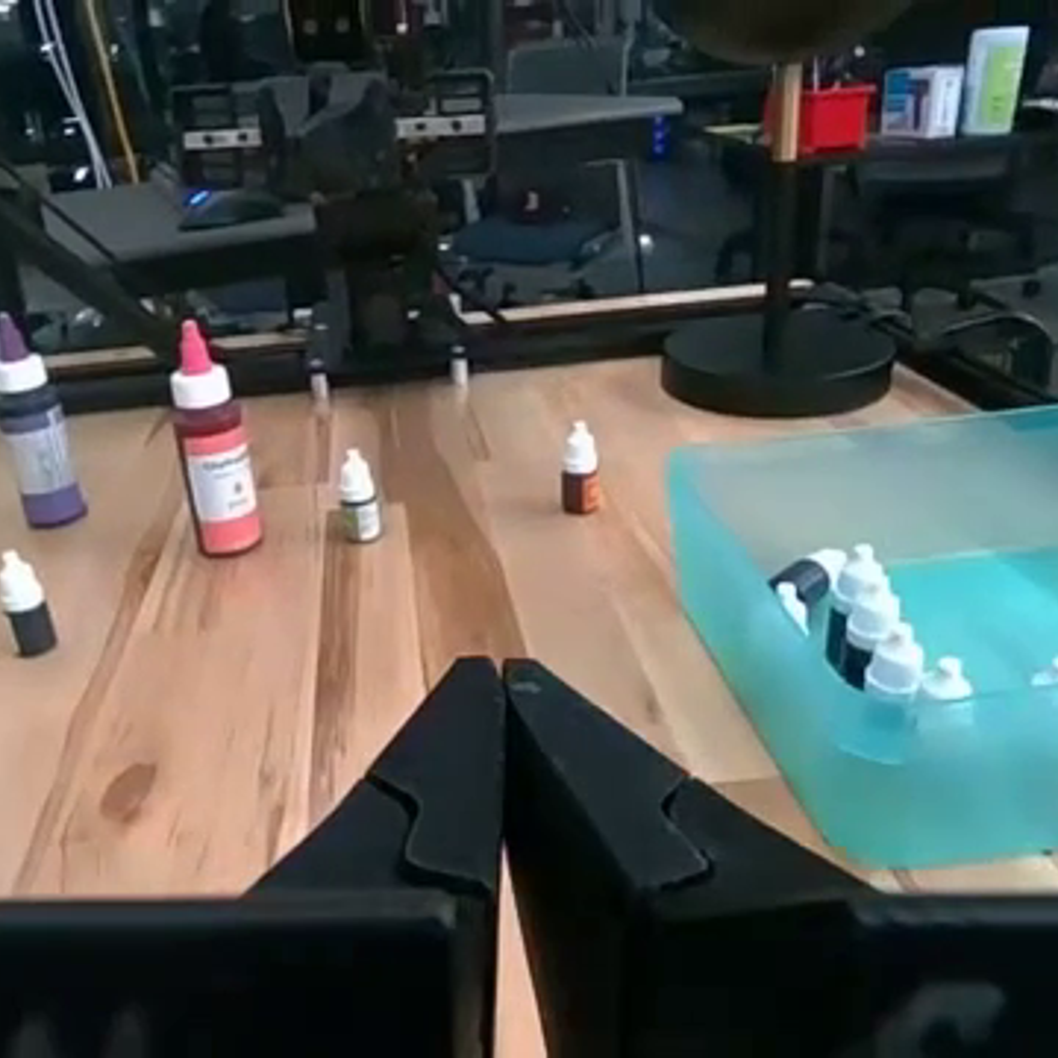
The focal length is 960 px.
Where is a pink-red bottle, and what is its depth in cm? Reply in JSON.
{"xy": [218, 442], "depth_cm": 48.0}
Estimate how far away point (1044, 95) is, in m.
2.307
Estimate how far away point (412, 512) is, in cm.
53.3
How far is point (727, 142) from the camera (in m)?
3.386
